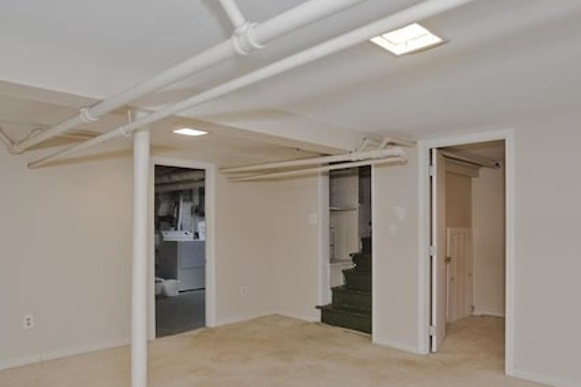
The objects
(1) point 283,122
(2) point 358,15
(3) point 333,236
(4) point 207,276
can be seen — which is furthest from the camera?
(3) point 333,236

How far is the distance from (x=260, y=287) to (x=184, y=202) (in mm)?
4228

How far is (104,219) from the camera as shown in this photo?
14.6ft

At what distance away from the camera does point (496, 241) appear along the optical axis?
599 cm

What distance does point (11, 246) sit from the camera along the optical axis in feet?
12.6

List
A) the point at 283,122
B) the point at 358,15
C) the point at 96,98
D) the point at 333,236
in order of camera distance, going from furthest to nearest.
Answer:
the point at 333,236
the point at 283,122
the point at 96,98
the point at 358,15

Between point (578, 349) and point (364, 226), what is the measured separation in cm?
369

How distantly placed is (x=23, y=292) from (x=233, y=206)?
254 cm

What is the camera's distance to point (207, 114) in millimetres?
2884

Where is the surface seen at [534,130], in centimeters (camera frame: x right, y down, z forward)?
(196, -50, 360)

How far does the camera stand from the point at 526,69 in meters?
2.45

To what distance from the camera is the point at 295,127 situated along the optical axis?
136 inches

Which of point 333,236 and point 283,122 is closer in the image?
point 283,122

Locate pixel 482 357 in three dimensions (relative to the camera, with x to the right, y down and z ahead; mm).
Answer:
(1799, 1544, 4016)

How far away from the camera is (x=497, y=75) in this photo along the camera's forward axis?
2.53 meters

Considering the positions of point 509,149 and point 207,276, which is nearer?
point 509,149

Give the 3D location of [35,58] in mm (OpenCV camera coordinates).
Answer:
(-1243, -652, 2174)

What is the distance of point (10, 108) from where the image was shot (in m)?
3.14

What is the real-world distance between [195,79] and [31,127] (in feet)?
7.39

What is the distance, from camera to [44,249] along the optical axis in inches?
158

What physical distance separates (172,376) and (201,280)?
5.00 m

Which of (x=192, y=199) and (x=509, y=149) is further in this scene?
(x=192, y=199)

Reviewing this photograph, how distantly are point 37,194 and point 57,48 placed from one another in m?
2.31
